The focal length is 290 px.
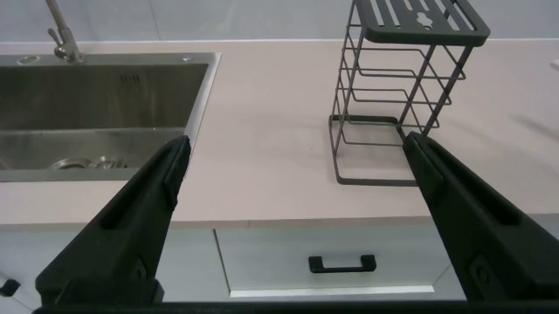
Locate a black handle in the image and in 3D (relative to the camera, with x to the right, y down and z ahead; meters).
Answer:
(342, 269), at (0.099, 0.166, 0.432)

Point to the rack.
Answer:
[410, 87]

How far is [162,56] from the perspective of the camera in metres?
0.662

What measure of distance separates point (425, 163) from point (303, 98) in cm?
43.8

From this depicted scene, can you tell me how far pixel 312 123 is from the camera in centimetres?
47.5

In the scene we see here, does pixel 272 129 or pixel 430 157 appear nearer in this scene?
pixel 430 157

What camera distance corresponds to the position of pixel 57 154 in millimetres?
647

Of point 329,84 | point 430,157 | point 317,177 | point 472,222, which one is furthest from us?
point 329,84

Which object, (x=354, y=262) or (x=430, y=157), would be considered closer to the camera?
(x=430, y=157)

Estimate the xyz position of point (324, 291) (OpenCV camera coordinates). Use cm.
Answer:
(8.4, 23.2, 50.4)

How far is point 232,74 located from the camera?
1.982 ft

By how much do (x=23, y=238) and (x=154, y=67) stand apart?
16.54 inches

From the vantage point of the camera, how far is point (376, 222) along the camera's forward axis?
0.339 m

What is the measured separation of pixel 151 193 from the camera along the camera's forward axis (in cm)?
9.2

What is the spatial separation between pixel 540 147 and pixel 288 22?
58.3 cm

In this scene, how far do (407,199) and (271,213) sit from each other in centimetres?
17.2

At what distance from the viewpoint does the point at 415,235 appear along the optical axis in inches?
15.22

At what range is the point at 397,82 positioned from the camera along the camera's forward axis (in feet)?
1.933

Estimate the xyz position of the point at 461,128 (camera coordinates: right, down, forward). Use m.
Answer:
(0.306, -0.053, 0.472)
